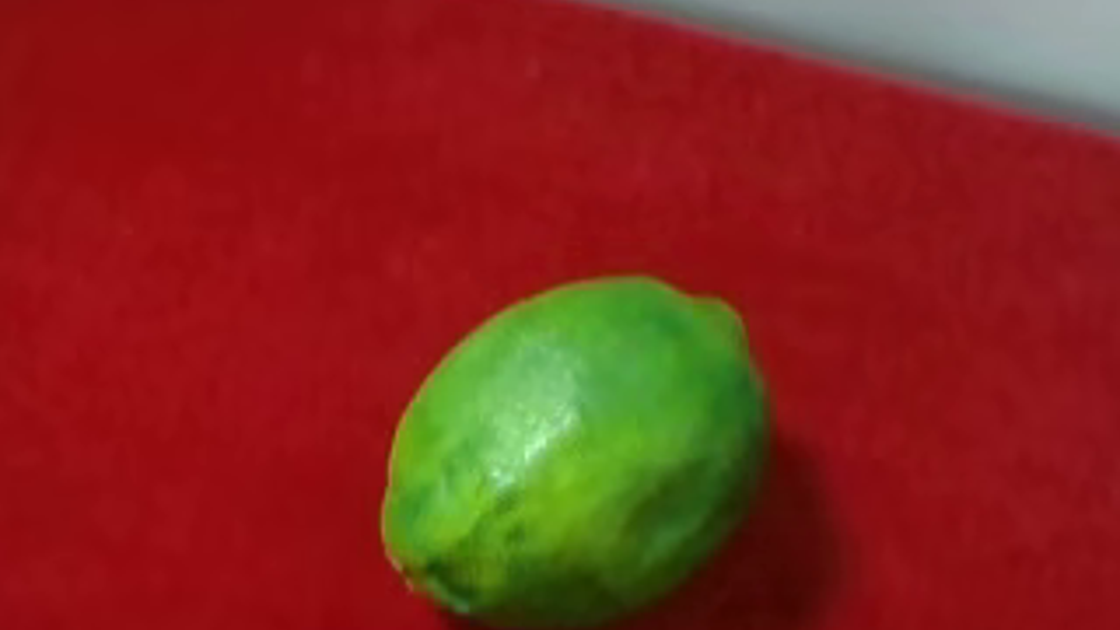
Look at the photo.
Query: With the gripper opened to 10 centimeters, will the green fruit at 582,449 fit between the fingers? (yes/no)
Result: yes
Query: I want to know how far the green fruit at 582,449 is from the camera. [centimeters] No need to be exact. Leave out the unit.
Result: 41
